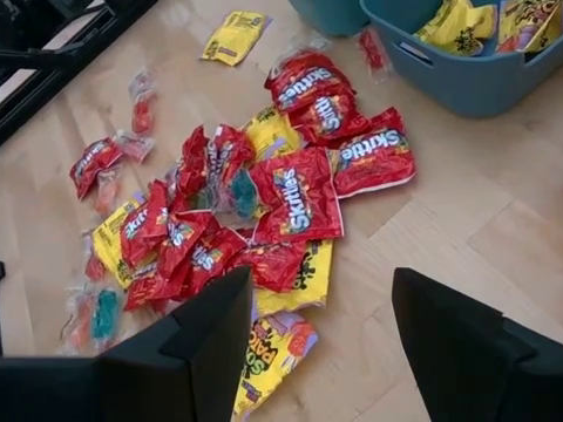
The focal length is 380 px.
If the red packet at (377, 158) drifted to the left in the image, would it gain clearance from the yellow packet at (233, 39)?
no
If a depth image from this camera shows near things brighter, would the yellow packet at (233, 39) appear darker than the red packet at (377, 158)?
yes
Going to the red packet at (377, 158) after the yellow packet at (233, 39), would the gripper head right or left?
right
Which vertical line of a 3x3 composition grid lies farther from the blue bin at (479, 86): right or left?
left
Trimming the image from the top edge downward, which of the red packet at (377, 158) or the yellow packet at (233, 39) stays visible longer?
the red packet
